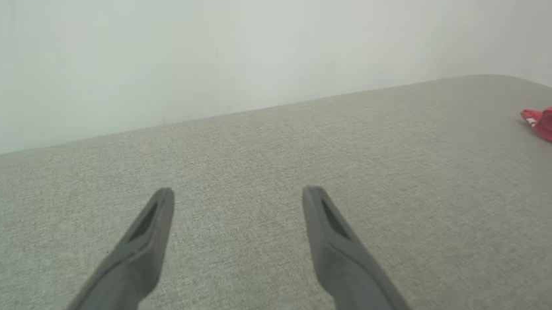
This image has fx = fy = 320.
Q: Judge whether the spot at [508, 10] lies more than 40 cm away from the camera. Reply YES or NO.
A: YES.
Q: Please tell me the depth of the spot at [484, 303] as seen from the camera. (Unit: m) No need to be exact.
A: 0.17
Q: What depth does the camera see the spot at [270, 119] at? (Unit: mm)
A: 340
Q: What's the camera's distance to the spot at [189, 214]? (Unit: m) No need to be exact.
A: 0.20
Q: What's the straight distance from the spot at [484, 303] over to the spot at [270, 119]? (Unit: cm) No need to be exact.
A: 24
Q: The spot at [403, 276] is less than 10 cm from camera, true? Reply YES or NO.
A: NO.
